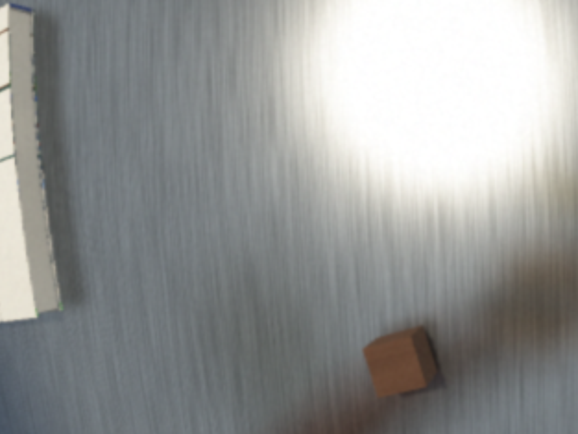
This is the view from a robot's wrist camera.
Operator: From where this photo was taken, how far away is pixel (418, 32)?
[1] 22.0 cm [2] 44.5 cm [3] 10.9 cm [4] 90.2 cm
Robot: [1]
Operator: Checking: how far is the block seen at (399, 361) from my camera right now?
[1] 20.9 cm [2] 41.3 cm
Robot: [1]
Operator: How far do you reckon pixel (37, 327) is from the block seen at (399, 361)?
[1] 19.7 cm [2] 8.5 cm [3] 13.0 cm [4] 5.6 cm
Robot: [1]
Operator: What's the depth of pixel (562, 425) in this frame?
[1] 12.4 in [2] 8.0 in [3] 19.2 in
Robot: [2]
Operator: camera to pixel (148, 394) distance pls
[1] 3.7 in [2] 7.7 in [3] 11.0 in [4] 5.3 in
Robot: [3]
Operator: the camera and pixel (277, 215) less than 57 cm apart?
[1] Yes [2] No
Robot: [1]
